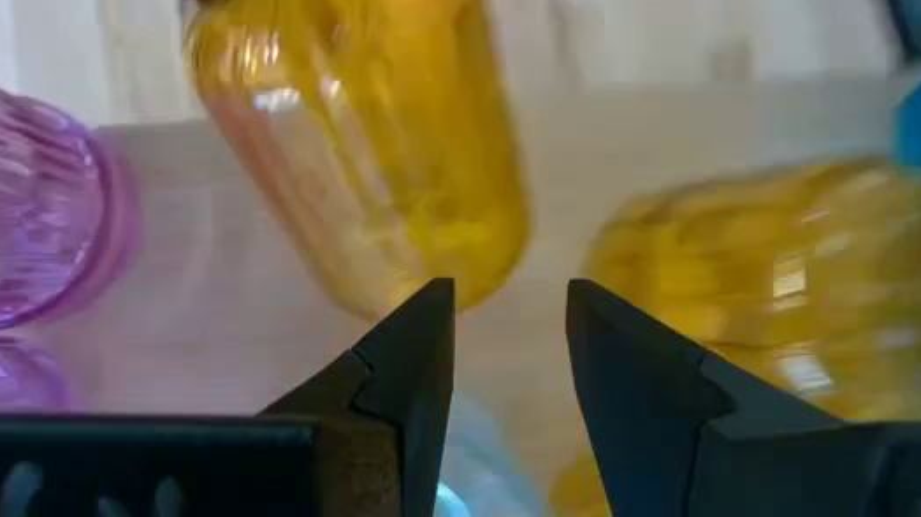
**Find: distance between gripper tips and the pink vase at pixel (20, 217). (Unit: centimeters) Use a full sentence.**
The Euclidean distance from the gripper fingertips to the pink vase at pixel (20, 217) is 11.1 cm.

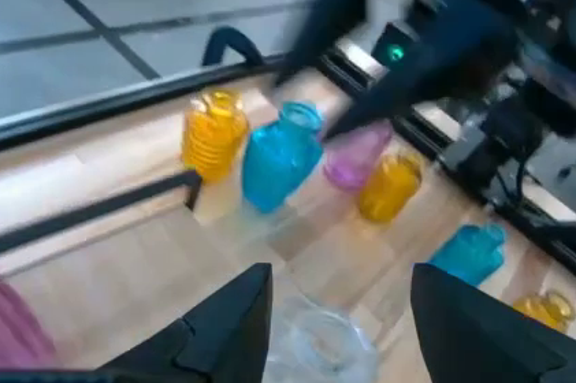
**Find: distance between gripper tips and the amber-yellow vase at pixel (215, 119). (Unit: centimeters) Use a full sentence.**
The Euclidean distance from the gripper fingertips to the amber-yellow vase at pixel (215, 119) is 39.6 cm.

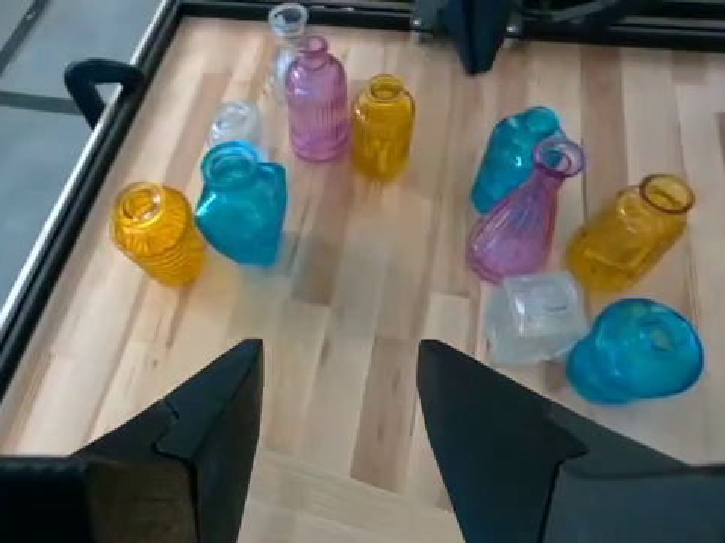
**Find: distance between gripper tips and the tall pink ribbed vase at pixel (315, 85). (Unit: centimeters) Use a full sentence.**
The Euclidean distance from the gripper fingertips to the tall pink ribbed vase at pixel (315, 85) is 39.9 cm.

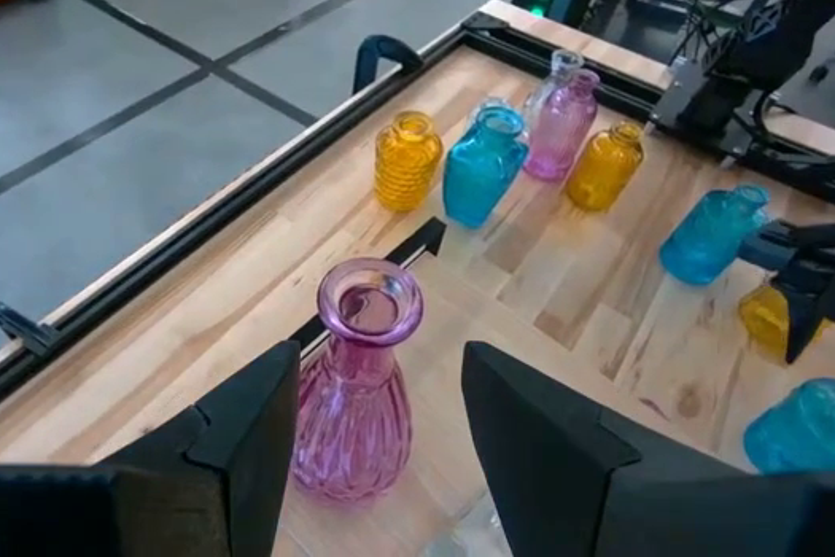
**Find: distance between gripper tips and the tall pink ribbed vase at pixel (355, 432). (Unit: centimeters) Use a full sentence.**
The Euclidean distance from the gripper fingertips to the tall pink ribbed vase at pixel (355, 432) is 11.2 cm.

